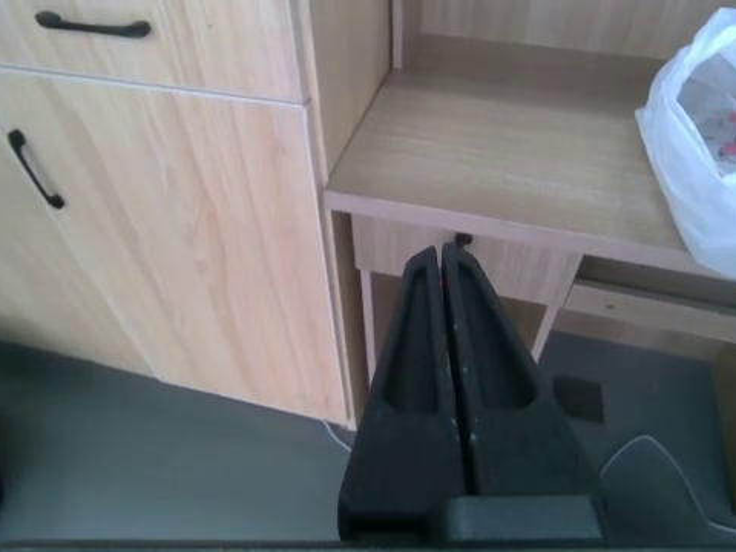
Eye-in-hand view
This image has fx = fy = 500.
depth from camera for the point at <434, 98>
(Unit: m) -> About 0.682 meters.
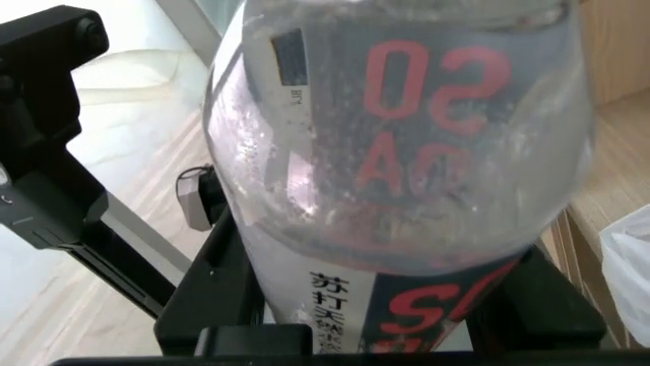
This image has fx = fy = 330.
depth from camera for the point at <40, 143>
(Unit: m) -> About 0.229 meters.
